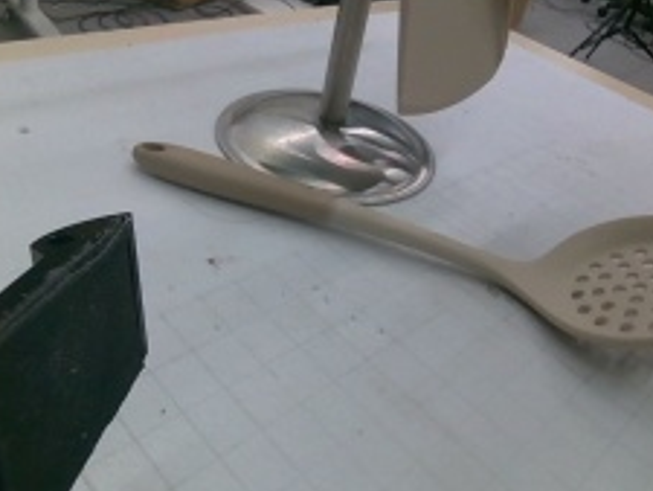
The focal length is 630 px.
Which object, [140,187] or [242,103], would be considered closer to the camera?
[140,187]

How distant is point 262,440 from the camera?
243 mm

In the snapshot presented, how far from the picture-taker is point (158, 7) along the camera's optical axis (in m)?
2.263

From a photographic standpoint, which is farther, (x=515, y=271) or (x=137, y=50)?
(x=137, y=50)

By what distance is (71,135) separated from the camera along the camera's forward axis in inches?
15.01

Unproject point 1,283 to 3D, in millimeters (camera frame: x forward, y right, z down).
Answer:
(281, -141, 16)

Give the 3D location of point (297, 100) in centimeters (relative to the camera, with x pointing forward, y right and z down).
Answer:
(45.8, -2.1, -10.6)

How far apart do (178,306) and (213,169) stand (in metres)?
0.092

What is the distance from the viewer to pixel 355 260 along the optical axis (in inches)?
13.25

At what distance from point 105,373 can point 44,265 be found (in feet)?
0.054

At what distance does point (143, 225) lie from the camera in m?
0.328

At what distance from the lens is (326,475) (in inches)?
9.29

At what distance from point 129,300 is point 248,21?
545 mm

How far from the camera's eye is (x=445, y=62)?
0.339m

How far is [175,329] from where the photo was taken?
0.278m

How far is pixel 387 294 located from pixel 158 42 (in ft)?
1.034

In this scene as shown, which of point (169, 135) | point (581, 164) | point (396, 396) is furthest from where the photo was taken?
point (581, 164)

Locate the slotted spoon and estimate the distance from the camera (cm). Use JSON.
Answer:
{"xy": [631, 286], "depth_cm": 32.2}
